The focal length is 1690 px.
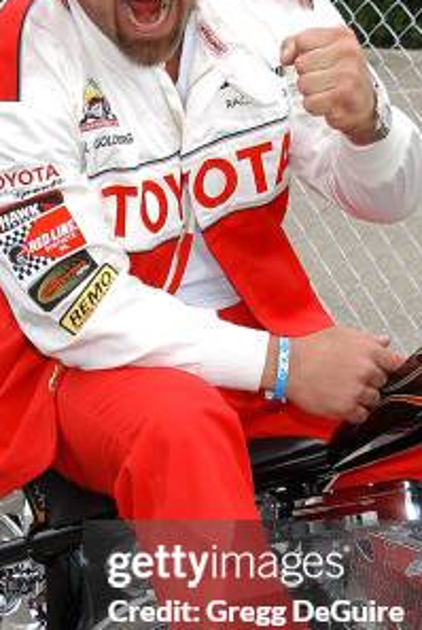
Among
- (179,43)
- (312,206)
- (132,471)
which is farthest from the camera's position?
(312,206)

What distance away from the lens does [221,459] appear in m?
2.43

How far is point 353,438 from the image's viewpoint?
2629 millimetres

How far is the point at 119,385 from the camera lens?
2615 millimetres

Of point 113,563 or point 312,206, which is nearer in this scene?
point 113,563

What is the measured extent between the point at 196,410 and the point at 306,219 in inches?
233

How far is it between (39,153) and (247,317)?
0.51 metres

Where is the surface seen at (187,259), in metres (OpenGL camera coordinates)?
(-0.04, 0.10, -2.96)

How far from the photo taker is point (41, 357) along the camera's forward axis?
2795 millimetres

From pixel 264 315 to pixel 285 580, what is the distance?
0.58 meters

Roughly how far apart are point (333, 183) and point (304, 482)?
2.07 ft

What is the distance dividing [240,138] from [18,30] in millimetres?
418

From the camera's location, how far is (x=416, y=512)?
8.26 feet

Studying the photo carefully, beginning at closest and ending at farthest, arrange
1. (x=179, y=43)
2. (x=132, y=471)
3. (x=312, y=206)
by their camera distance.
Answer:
(x=132, y=471)
(x=179, y=43)
(x=312, y=206)

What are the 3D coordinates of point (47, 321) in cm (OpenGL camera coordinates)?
(-26, -1, -271)

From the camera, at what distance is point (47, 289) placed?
2.70 metres

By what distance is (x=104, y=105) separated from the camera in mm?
2839

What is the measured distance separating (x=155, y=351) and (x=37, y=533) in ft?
1.53

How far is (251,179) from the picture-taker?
9.60ft

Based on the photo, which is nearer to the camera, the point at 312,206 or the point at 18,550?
the point at 18,550

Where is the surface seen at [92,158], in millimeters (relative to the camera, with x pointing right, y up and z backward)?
(-198, 261, -2823)

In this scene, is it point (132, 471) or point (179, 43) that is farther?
point (179, 43)

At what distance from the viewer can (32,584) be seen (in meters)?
3.18
